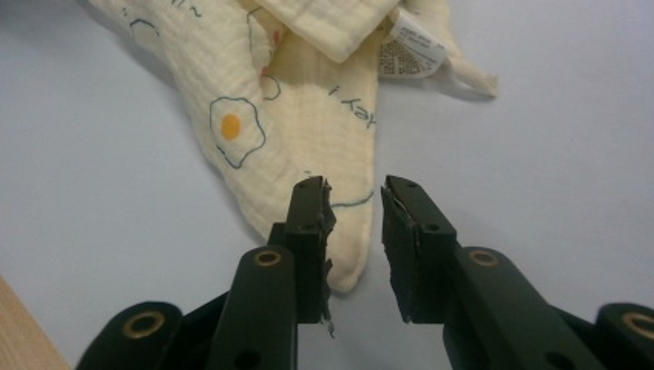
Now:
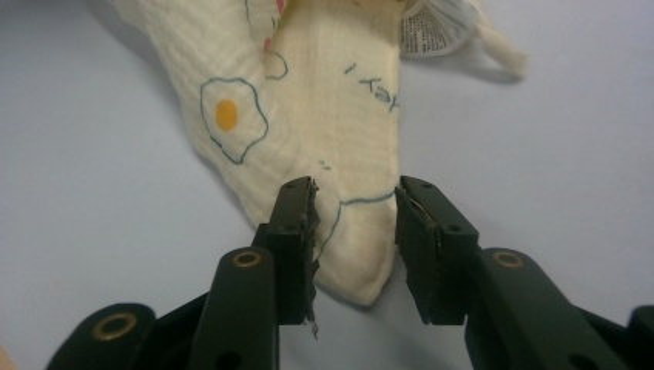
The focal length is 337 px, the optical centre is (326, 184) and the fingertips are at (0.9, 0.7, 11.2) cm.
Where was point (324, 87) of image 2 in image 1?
[311, 107]
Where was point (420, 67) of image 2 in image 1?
[396, 89]
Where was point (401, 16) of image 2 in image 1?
[381, 41]
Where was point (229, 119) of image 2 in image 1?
[232, 130]
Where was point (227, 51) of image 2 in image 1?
[234, 75]
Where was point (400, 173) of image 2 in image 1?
[379, 178]
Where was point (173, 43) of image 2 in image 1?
[189, 68]
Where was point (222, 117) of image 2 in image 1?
[227, 129]
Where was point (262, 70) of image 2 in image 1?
[261, 92]
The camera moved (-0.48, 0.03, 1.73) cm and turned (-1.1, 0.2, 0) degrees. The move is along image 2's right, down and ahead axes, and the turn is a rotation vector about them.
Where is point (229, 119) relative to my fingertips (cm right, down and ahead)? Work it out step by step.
Match in image 1: (232, 130)
Lens distortion: small
With the camera's turn undone = (232, 130) rotated by (1.1, -0.2, 0) degrees = (230, 123)
Parallax in y = 123 − 119 = 4 px, too small to triangulate
Depth by eye ≈ 10.6 cm
Right of the camera = (x − centre x) × depth / focal length = (229 − 326) × 10.6 / 337 = -3.1 cm
Down from the camera = (y − centre y) × depth / focal length = (119 − 184) × 10.6 / 337 = -2.0 cm
From the fingertips = (right, down, depth) − fingertips = (-3.1, -2.0, 10.6) − (0.9, 0.7, 11.2) = (-4.0, -2.7, -0.6) cm
Between the fingers? no
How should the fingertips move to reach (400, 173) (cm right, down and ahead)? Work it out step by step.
Match in image 1: (379, 178)
Lens distortion: small
With the camera's turn undone = (379, 178) rotated by (1.1, -0.2, 0) degrees = (378, 172)
Parallax in x = 378 − 400 = -22 px
Pixels from centre = 378 − 326 = 52 px
Depth = (focal length × move right − pixels from centre × move ahead) / parallax = (337 × (-0.48) − 52 × 1.73) / (-22) = (-161.76 − 89.96) / (-22) = -251.72 / (-22) = 11.4 cm
Right of the camera = (x − centre x) × depth / focal length = (400 − 326) × 11.4 / 337 = 2.5 cm
Down from the camera = (y − centre y) × depth / focal length = (173 − 184) × 11.4 / 337 = -0.4 cm
From the fingertips = (right, down, depth) − fingertips = (2.5, -0.4, 11.4) − (0.9, 0.7, 11.2) = (1.6, -1.1, 0.2) cm
Between the fingers? maybe
